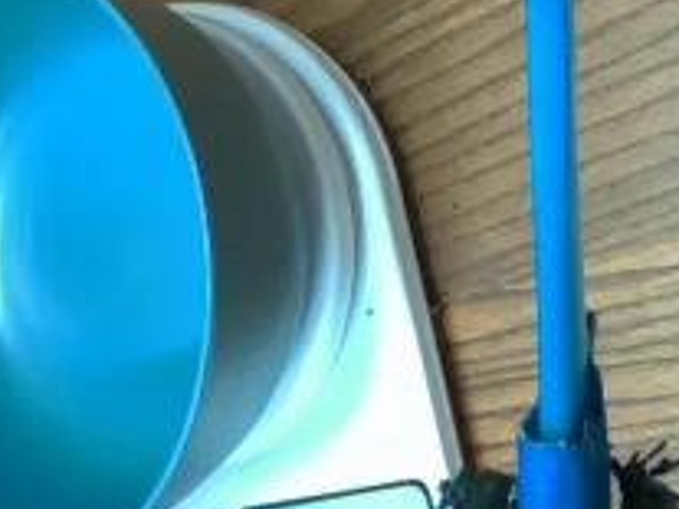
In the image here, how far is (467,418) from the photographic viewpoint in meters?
0.334

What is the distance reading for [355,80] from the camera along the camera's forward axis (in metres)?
0.346

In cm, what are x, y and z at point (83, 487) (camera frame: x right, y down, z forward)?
(-6.9, 6.5, 33.8)

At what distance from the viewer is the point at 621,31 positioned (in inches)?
11.61

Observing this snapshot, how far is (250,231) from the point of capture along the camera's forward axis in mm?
265

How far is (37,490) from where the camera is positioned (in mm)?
342

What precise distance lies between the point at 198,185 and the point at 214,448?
6.8 cm

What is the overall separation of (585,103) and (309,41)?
8.9 cm

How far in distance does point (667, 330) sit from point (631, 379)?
19 mm

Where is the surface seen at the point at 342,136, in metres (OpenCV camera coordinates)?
(0.002, -0.035, 0.322)

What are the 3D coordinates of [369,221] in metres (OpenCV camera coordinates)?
(0.010, -0.010, 0.320)

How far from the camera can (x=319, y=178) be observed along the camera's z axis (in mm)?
309

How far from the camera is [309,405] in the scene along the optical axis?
1.090 feet

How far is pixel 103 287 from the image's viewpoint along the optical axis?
361 millimetres

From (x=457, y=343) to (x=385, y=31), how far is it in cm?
10.0

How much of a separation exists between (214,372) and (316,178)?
0.073 meters

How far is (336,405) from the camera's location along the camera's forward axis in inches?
13.06

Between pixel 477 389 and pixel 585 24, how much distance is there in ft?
0.379
